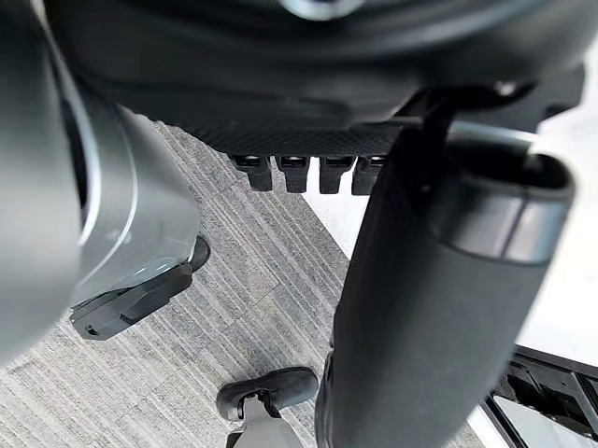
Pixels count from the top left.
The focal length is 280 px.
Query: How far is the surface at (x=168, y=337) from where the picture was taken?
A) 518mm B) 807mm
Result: A
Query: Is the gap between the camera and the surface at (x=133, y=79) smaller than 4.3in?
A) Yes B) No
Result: A
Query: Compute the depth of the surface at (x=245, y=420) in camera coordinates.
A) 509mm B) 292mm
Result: A
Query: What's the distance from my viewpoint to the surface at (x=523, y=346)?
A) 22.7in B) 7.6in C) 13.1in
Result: C
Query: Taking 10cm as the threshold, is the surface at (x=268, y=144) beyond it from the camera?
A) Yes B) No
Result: B
